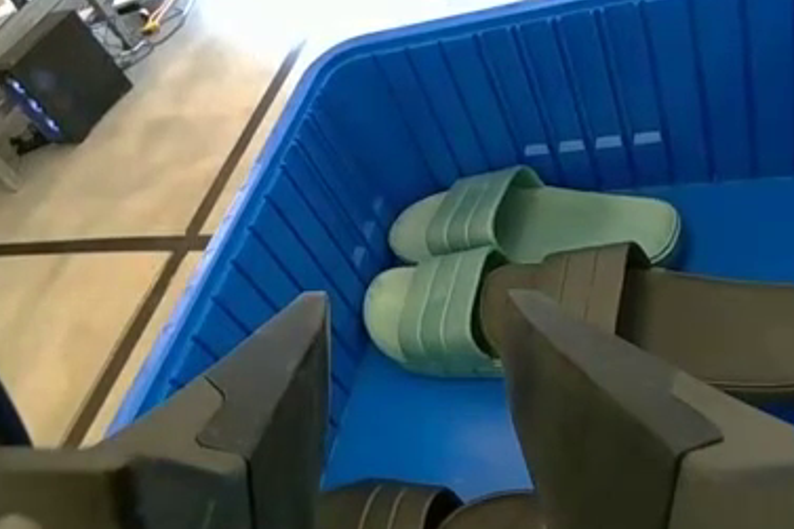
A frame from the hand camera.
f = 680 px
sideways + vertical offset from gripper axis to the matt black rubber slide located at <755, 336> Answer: right 22.8cm, then down 15.9cm
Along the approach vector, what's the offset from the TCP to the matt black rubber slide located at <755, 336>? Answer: ~26.0cm
